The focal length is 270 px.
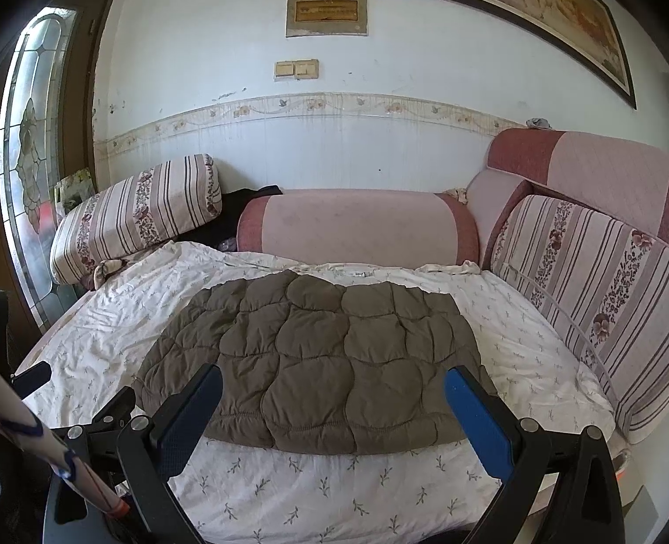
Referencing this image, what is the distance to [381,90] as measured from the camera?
2.885ft

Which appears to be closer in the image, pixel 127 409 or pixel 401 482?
pixel 127 409

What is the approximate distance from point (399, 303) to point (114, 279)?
2.868 feet

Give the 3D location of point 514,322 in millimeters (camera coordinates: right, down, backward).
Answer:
(456, 122, -564)

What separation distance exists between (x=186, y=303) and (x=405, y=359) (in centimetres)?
53.9

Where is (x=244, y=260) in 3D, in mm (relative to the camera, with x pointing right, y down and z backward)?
(-281, -37, -809)

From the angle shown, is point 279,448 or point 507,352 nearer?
point 279,448

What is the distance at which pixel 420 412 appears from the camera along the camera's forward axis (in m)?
0.28

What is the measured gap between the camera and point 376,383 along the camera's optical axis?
0.32 meters

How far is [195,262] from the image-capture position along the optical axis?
0.79m

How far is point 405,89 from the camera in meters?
0.87

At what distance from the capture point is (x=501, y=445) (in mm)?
59

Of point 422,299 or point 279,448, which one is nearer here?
point 279,448

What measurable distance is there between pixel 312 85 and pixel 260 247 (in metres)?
0.68

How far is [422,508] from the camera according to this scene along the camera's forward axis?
21.3 cm

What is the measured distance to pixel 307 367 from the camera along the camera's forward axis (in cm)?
32.8

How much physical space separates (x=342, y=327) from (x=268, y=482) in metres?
0.25

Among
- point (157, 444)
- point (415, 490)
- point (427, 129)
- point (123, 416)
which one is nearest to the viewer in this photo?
point (157, 444)

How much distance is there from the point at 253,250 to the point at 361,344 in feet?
1.88

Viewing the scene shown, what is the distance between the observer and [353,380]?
1.052 feet

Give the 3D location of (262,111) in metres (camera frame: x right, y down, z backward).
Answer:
(-0.285, -0.644, -0.912)

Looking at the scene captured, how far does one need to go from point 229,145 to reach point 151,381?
3.175ft

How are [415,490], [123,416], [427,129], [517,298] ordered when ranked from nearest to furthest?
[123,416]
[415,490]
[517,298]
[427,129]
